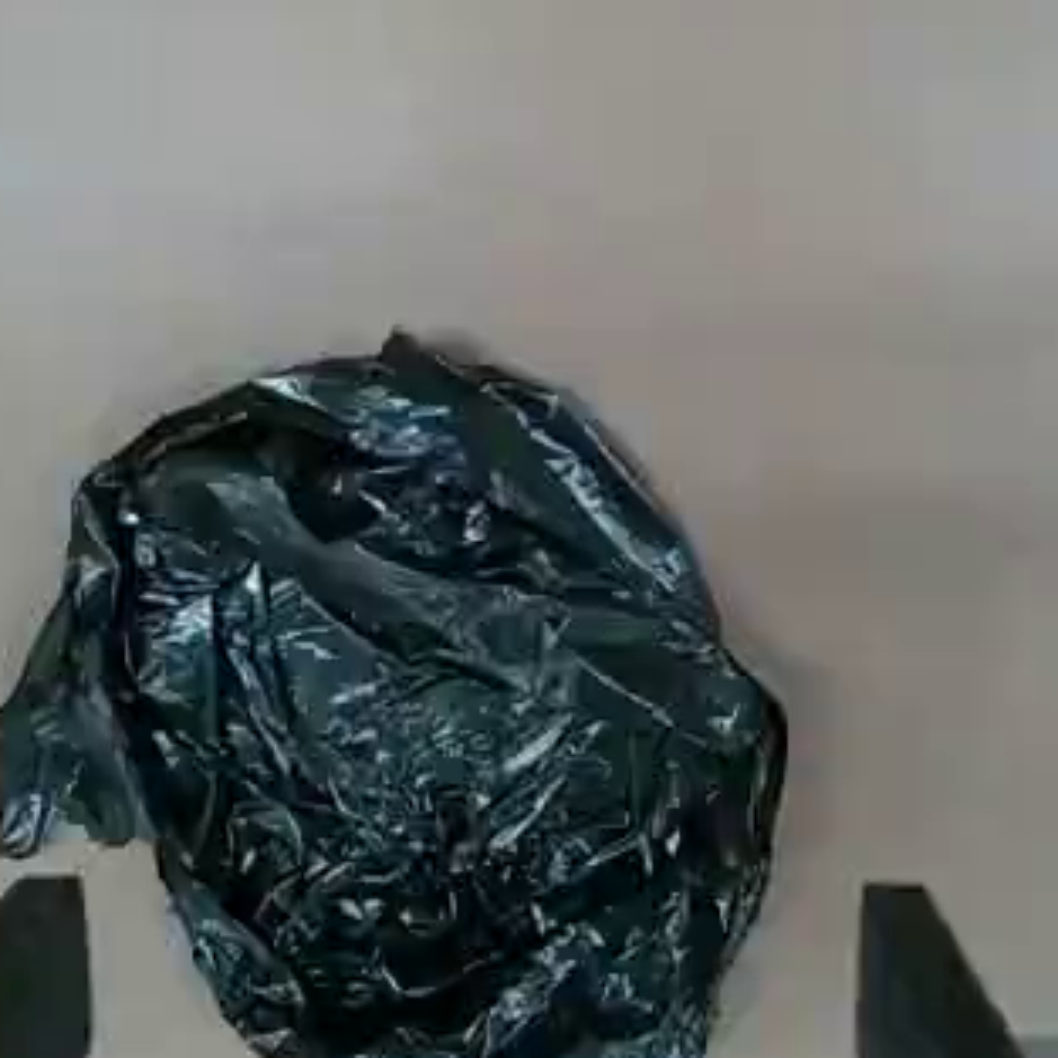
Before I pick it up, is the black bag wider than 0.6m?

No.

please estimate depth for the black bag

0.644m, roughly.

